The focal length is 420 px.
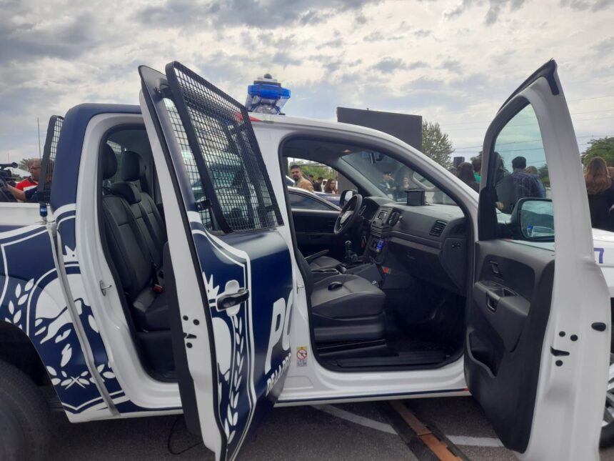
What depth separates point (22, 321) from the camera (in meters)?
1.65

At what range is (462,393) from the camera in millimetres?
2152

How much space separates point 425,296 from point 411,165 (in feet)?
3.70

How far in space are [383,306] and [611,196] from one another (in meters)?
3.28

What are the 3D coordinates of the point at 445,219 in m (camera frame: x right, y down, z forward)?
(0.82, -0.07, 2.51)

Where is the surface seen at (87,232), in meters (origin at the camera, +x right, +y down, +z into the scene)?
(-0.90, 0.01, 1.73)

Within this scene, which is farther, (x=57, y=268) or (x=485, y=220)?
(x=485, y=220)

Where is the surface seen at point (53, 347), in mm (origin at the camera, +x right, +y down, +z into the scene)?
(-1010, 467, 1687)

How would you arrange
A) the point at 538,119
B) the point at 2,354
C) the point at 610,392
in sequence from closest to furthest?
the point at 538,119 < the point at 2,354 < the point at 610,392

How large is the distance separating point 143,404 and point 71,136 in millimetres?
1180

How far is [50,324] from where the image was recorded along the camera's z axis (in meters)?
1.67

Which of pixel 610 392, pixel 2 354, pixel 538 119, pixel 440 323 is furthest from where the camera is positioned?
pixel 440 323

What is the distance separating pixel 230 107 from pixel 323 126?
18.9 inches

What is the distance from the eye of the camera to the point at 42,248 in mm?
1646

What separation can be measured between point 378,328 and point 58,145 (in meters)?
1.82

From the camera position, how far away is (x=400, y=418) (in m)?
2.42

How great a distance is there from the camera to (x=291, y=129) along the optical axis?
2090mm

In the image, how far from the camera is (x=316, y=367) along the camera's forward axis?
2076 mm

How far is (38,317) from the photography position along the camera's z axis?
1.65 metres

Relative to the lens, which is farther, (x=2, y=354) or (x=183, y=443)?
(x=183, y=443)

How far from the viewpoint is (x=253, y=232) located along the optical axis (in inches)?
70.4

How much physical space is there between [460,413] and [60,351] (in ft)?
6.92

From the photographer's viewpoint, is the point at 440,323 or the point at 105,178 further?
the point at 440,323
